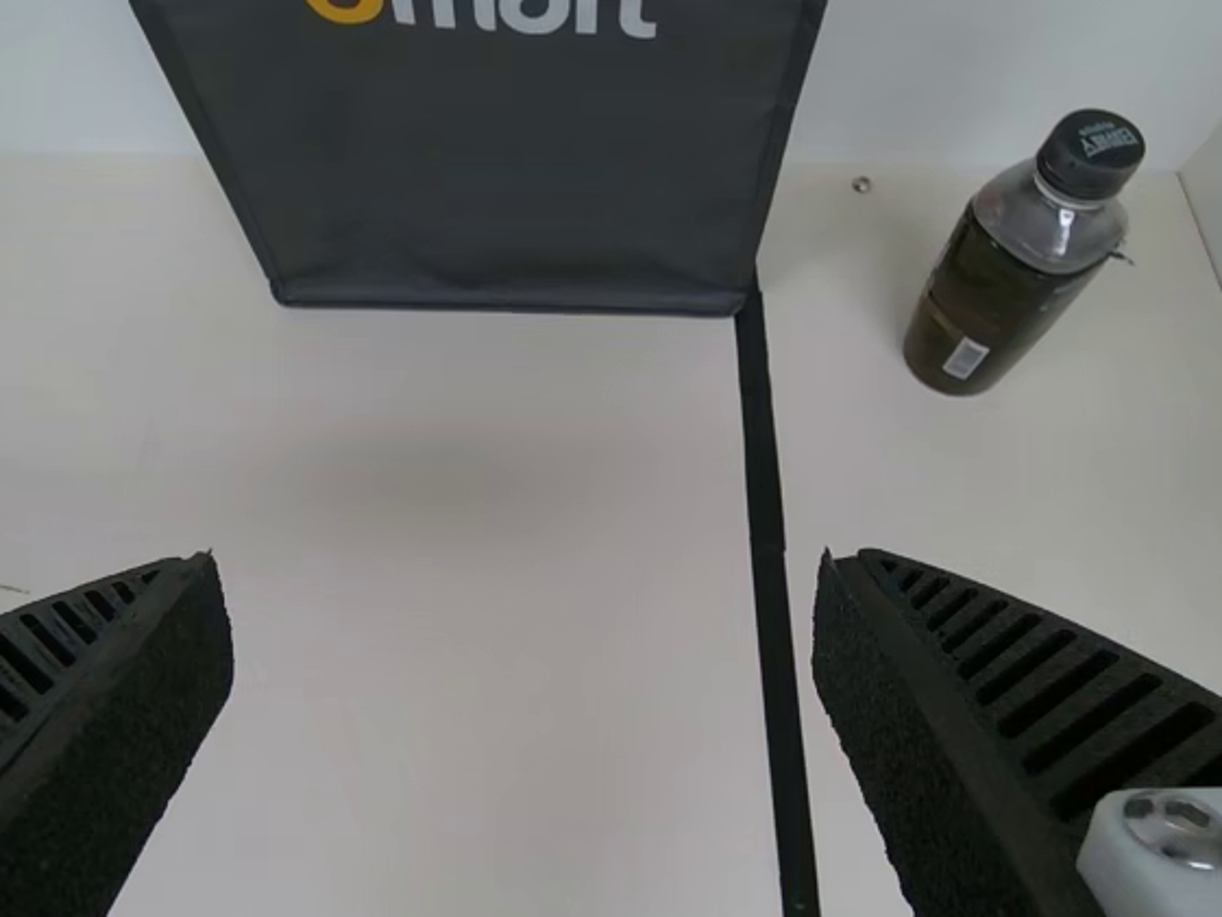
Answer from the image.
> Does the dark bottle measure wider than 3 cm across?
yes
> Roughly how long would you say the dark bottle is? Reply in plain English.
I'd put the dark bottle at 17 cm.
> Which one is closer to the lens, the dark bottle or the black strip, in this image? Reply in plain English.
It looks like the dark bottle is nearer.
